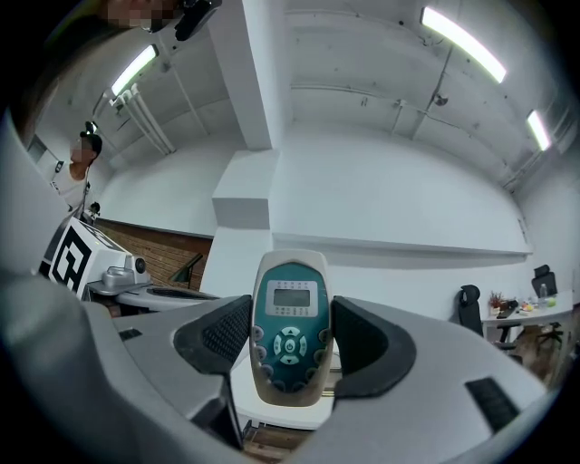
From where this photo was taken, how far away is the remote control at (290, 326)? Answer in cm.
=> Roughly 7.8 centimetres.
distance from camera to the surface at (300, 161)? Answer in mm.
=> Roughly 1188 millimetres.
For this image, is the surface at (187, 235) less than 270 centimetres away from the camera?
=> Yes.
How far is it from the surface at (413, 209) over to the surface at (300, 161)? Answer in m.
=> Roughly 1.065 metres.
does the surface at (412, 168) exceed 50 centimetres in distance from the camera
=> Yes.
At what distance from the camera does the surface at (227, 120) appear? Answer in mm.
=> Roughly 1600 millimetres.
